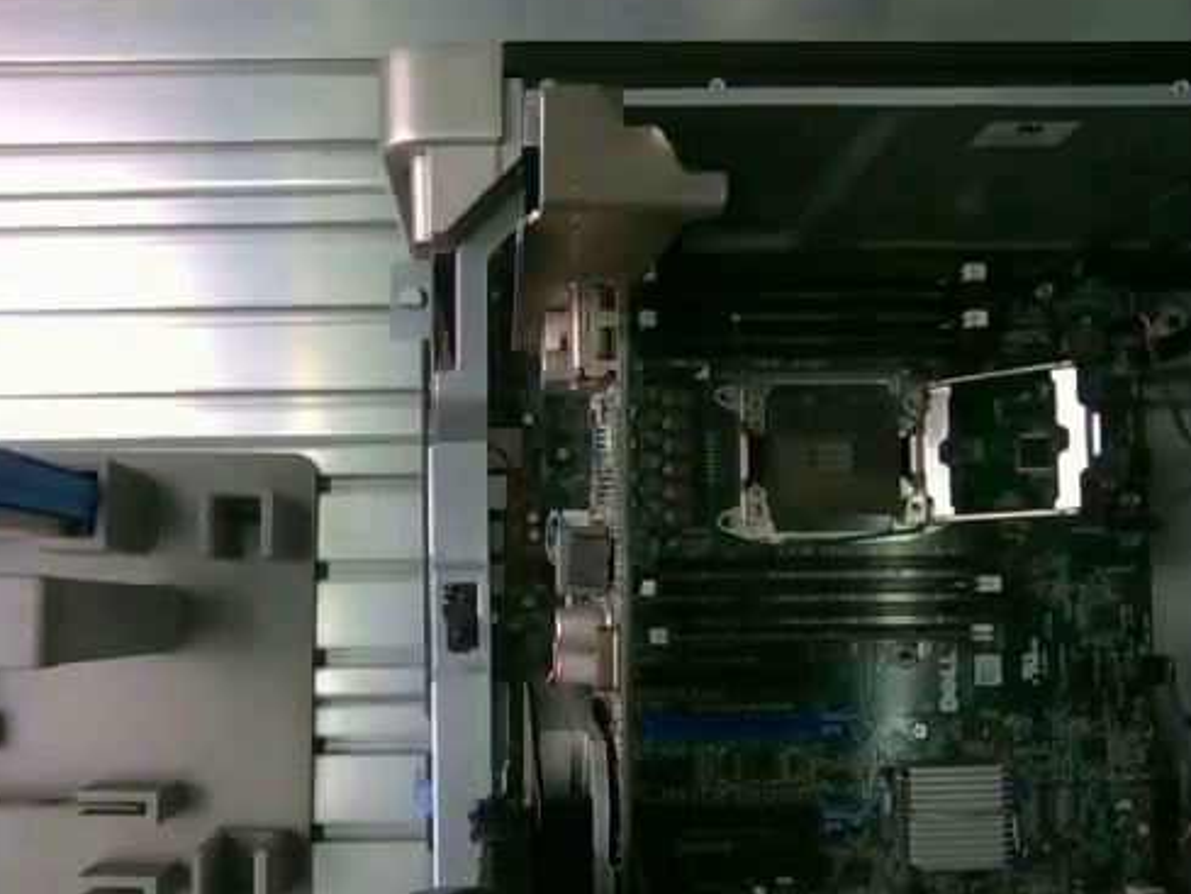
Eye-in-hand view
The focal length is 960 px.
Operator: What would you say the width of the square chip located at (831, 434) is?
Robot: 6.0cm.
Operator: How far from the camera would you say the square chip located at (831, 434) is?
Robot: 42.4cm.
